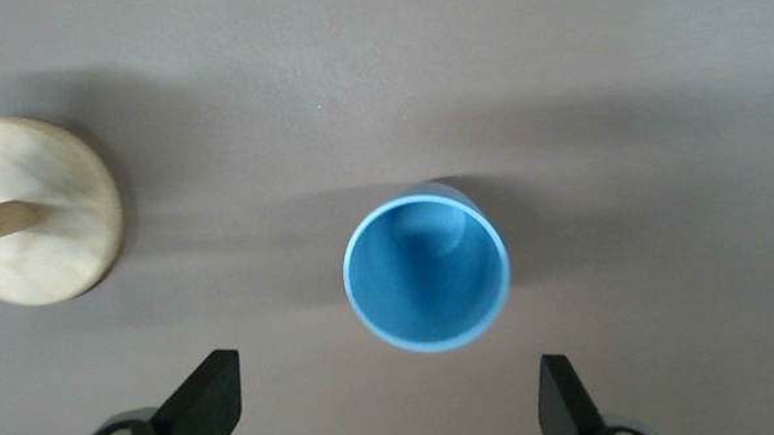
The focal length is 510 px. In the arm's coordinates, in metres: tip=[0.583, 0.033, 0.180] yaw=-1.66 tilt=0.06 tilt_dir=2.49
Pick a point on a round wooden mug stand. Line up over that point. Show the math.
Round wooden mug stand: at (61, 221)
Spot straight below the gripper: (417, 244)
Offset right in the image: about -0.239 m
Offset up in the image: about 0.022 m
Image right, in the arm's axes = (cos(yaw), sin(yaw)) = (cos(-1.66), sin(-1.66)) = (-0.089, -0.996)
Image up, in the arm's axes = (-sin(yaw), cos(yaw)) = (0.996, -0.089)
Move = offset right * image right + offset up * image up = -0.239 * (-0.089, -0.996) + 0.022 * (0.996, -0.089) = (0.043, 0.236) m
New position = tip + move = (0.583, 0.033) + (0.043, 0.236) = (0.626, 0.269) m
Distance to move = sqrt(0.043^2 + 0.236^2) = 0.240 m
Lined up already (within 0.02 m)? 0.240 >= 0.02, so no
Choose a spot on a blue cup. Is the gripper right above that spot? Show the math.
Blue cup: at (426, 263)
Spot straight below the gripper: (417, 244)
Offset right in the image: about 0.007 m
Offset up in the image: about -0.011 m
Image right, in the arm's axes = (cos(yaw), sin(yaw)) = (cos(-1.66), sin(-1.66)) = (-0.089, -0.996)
Image up, in the arm's axes = (-sin(yaw), cos(yaw)) = (0.996, -0.089)
Move = offset right * image right + offset up * image up = 0.007 * (-0.089, -0.996) + (-0.011) * (0.996, -0.089) = (-0.012, -0.006) m
New position = tip + move = (0.583, 0.033) + (-0.012, -0.006) = (0.571, 0.027) m
Distance to move = sqrt((-0.012)^2 + (-0.006)^2) = 0.013 m
Lined up (within 0.02 m)? 0.013 < 0.02, so yes
